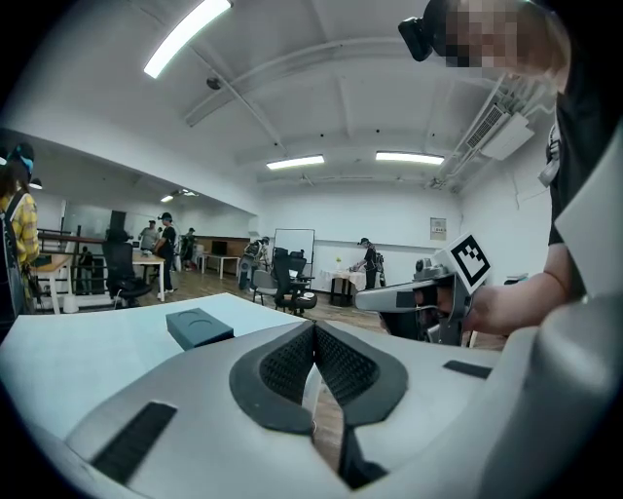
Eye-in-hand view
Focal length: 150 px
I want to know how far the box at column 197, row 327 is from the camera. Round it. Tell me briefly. 0.4 m, roughly.
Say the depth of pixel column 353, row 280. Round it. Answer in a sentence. It's roughly 2.8 m from the lens.
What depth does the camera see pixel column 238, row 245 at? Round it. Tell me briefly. Somewhere near 4.8 m.
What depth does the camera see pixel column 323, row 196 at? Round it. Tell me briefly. Around 3.9 m.
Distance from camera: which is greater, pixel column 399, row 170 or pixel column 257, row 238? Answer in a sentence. The farther one is pixel column 257, row 238.
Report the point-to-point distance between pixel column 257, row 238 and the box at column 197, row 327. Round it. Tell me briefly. Somewhere around 4.4 m.
